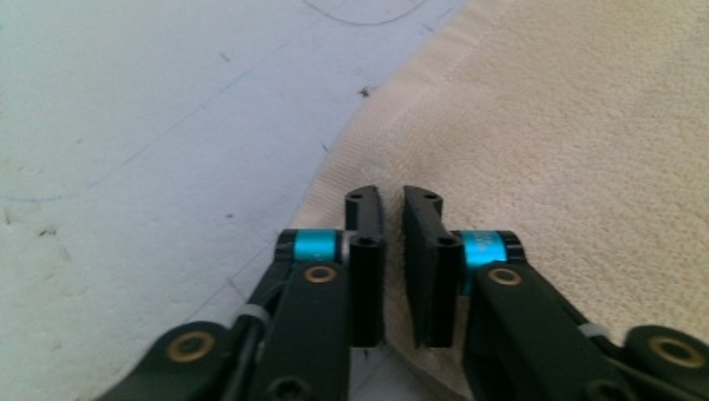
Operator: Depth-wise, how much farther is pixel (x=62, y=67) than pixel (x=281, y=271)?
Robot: approximately 60 millimetres
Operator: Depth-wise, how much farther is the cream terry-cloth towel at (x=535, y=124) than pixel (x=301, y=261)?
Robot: approximately 34 millimetres
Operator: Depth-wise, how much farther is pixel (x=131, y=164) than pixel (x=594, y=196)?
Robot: approximately 23 millimetres
